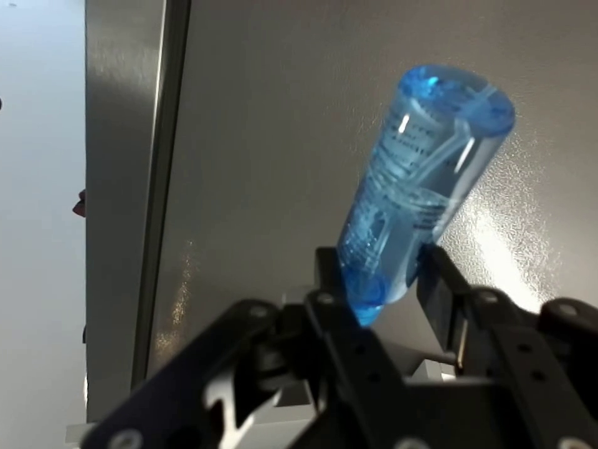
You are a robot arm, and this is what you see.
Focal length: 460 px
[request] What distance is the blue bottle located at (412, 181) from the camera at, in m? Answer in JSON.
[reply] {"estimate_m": 0.134}
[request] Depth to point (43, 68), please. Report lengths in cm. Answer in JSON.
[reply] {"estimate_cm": 288.6}
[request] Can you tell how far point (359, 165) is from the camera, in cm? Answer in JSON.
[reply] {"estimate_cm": 44.0}
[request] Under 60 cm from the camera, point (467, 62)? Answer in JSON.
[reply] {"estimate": true}
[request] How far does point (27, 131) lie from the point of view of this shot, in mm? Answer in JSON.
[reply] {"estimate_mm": 2538}
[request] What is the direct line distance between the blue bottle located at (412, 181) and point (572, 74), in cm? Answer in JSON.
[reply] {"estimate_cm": 33.6}
